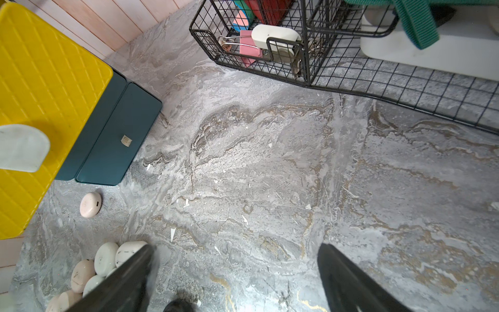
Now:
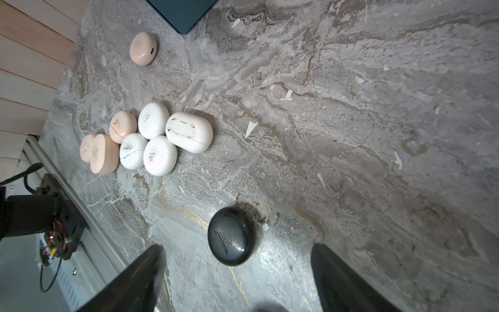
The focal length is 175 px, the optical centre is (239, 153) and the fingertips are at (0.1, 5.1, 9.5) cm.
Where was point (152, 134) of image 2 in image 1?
[106, 271]
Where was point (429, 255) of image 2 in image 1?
[275, 269]
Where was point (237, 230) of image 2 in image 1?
out of view
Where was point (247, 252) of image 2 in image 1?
out of view
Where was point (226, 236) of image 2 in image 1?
out of view
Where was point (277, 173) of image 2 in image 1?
[195, 257]
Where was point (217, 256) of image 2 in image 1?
out of view
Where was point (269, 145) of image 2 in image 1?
[185, 240]
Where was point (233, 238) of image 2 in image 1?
out of view
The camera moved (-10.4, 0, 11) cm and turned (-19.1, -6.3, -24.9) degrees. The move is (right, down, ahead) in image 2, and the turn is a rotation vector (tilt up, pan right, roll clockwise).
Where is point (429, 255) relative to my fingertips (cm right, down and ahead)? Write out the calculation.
Same point in image 1: (275, 269)
Lens distortion: small
Corrected for the turn = (275, 269) rotated by (19.1, 6.3, 24.9) degrees = (254, 208)
Shift in x = 254 − 429 = -175 px
Pixels from centre = 254 − 239 = 15 px
Depth = (focal length × move right − pixels from centre × move ahead) ÷ shift = (175 × (-10.4) − 15 × 11) ÷ (-175) = (-1820 − 165) ÷ (-175) = -1985 ÷ (-175) = 11.3 cm
Right of the camera ≈ 12.4 cm
Down from the camera ≈ 6.1 cm
Offset = (right, down, depth) − fingertips = (12.4, 6.1, 11.3) − (0.1, 5.1, 9.5) = (12.3, 1.0, 1.8) cm
Between the fingers? no
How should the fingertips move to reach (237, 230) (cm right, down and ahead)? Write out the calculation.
Same point in image 1: out of view, so can't triangulate
Depth ≈ 15.9 cm
Right of the camera ≈ -0.2 cm
Down from the camera ≈ 6.5 cm
Offset = (right, down, depth) − fingertips = (-0.2, 6.5, 15.9) − (0.1, 5.1, 9.5) = (-0.3, 1.4, 6.4) cm
Between the fingers? no
